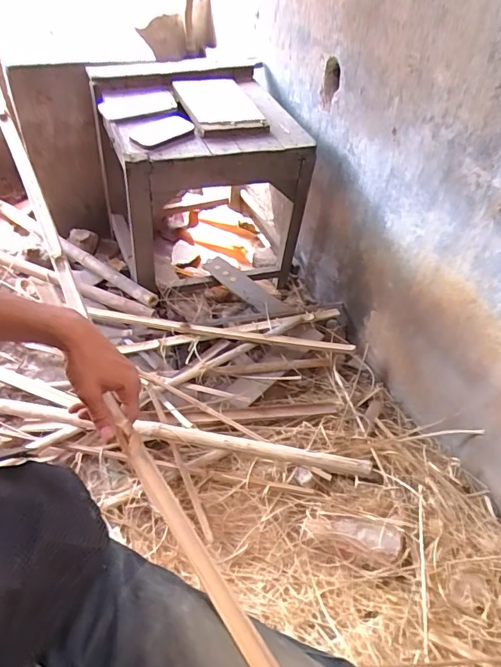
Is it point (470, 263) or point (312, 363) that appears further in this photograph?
point (312, 363)

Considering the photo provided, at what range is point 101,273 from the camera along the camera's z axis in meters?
1.232

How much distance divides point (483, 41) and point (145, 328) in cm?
85.6

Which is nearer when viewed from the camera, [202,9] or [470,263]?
[470,263]

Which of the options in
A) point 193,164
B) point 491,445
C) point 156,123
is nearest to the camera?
point 491,445

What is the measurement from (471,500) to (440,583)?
18.3 cm

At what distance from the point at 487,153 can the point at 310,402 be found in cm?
60.9

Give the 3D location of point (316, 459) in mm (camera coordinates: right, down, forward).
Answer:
(121, 231, 837)

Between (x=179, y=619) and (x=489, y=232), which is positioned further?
(x=489, y=232)

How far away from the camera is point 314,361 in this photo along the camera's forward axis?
3.590ft

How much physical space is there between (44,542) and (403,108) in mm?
860

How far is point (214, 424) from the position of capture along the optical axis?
3.195ft

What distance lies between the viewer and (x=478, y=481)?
0.900 m

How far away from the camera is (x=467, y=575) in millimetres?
771

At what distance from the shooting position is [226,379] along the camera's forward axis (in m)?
1.093

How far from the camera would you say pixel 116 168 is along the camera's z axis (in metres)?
1.246

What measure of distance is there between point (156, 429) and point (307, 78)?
900 mm

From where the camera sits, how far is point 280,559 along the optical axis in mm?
817

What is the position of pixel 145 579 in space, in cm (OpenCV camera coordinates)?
(-10.2, 24.0, 44.7)

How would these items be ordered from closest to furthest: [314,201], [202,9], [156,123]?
[156,123] < [314,201] < [202,9]

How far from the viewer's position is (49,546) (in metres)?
0.379

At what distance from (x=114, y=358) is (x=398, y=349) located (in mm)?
704

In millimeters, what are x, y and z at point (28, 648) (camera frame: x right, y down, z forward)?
(-174, 248, 361)
